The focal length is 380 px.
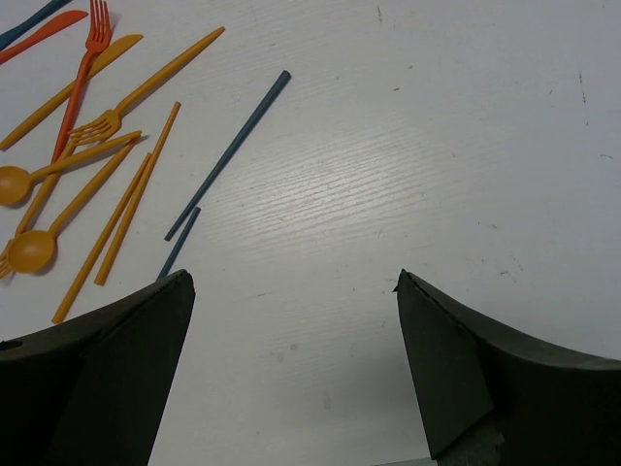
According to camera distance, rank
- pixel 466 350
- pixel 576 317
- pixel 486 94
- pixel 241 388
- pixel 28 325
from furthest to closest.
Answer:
pixel 28 325 → pixel 241 388 → pixel 486 94 → pixel 576 317 → pixel 466 350

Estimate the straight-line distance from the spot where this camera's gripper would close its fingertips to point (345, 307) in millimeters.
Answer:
177

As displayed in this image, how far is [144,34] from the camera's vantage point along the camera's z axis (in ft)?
1.200

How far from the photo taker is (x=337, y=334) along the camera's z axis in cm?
31.8

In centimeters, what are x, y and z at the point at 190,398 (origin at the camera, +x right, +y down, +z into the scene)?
(-10.8, 14.3, 33.9)

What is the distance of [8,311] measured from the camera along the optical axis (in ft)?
1.239

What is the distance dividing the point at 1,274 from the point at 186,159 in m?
0.223

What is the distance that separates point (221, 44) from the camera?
13.80 inches

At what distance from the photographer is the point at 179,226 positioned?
34.9cm

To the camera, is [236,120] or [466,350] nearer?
[466,350]

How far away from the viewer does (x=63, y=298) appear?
367mm

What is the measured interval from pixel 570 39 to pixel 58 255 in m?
0.491

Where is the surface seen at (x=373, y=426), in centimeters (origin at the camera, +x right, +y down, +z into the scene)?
(5.1, 15.4, 30.9)

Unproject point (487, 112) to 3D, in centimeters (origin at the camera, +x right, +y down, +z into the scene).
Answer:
(14.3, -10.3, 30.6)

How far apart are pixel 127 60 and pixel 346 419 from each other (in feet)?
1.278

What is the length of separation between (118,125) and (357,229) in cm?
24.9

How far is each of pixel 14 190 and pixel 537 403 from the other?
462 mm

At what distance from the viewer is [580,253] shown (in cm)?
28.8

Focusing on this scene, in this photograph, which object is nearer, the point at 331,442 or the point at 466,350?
the point at 466,350

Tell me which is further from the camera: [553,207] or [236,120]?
[236,120]

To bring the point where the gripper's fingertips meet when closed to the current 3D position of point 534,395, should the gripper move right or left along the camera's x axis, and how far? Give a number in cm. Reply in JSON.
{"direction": "right", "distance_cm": 4.2}

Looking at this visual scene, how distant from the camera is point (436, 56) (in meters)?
0.315

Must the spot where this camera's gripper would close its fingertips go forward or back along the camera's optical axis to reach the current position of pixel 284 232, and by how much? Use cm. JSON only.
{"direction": "forward", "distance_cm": 18.2}

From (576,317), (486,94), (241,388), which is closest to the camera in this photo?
(576,317)

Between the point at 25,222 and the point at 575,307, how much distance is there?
1.623ft

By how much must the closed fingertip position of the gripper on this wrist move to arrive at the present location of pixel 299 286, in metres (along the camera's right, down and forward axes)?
(-0.003, 0.025, 0.177)

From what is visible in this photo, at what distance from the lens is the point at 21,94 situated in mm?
388
